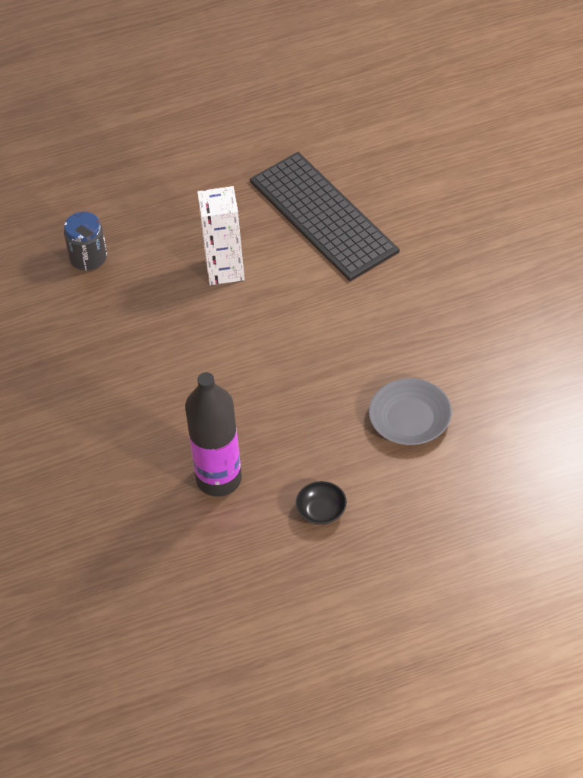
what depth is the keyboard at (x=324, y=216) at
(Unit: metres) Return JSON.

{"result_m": 3.97}

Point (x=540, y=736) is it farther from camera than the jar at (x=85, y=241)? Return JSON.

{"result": false}

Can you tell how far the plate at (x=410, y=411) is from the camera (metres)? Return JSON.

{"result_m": 3.67}

